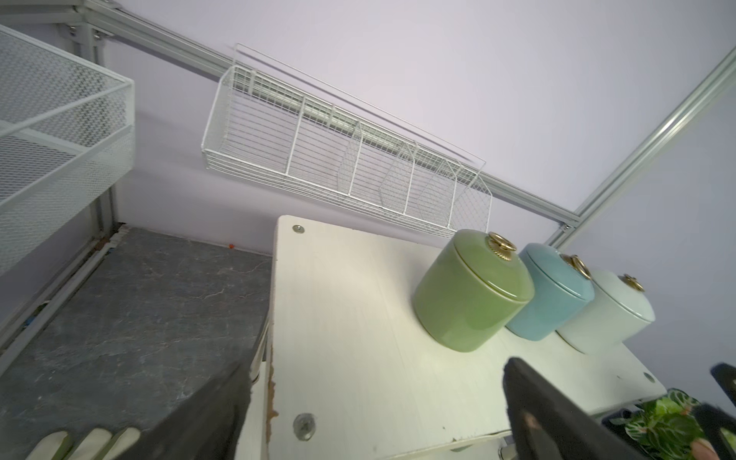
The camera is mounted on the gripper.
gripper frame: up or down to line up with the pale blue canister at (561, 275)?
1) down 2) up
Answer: 1)
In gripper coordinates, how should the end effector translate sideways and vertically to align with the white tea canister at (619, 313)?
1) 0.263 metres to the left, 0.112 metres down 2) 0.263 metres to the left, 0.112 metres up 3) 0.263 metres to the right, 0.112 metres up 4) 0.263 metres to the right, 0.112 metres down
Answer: 4)
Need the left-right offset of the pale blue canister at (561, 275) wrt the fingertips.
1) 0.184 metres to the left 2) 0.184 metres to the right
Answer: 2)
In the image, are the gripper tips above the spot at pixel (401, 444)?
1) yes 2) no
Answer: 1)
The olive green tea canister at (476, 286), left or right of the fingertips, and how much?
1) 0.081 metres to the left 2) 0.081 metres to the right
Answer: 2)
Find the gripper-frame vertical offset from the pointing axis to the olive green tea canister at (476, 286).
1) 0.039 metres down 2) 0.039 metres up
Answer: 1)
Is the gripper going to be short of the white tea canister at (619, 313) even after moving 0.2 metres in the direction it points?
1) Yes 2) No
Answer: 2)
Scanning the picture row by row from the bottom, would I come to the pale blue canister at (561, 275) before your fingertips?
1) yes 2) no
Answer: 2)
